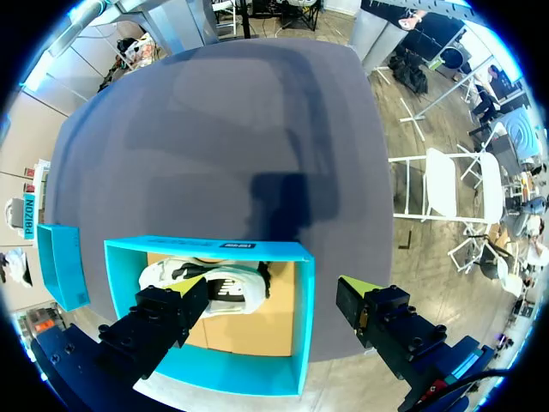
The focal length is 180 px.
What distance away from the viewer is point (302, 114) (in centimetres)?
38.1

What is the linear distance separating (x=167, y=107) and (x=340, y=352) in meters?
0.816

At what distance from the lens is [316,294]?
1.173 feet

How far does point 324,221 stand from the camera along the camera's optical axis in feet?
1.202

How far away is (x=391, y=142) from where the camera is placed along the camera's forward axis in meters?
1.178

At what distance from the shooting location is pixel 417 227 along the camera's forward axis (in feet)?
3.754

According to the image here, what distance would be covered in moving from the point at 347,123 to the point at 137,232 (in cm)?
59.3

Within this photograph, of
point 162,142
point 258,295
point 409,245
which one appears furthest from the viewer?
point 409,245

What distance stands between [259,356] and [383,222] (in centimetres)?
43.8

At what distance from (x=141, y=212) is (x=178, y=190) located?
129 millimetres

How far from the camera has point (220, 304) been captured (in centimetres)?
28.8

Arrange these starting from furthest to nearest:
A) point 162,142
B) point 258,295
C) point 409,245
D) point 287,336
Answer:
1. point 409,245
2. point 162,142
3. point 287,336
4. point 258,295

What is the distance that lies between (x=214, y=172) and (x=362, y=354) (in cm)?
61.5

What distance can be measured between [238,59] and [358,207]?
530 millimetres

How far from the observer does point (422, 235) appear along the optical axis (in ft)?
3.739

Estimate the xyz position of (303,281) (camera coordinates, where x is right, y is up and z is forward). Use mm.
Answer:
(45, -106, 256)

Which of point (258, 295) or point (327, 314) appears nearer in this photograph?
point (258, 295)

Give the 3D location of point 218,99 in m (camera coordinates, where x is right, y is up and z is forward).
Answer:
(-0.140, 0.284, 0.386)

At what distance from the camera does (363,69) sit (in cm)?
39.4

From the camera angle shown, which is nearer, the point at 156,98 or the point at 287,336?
the point at 287,336

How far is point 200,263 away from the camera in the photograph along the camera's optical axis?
1.055 feet

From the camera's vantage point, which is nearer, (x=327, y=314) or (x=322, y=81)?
(x=327, y=314)

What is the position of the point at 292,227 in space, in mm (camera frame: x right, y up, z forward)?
(38, -36, 366)
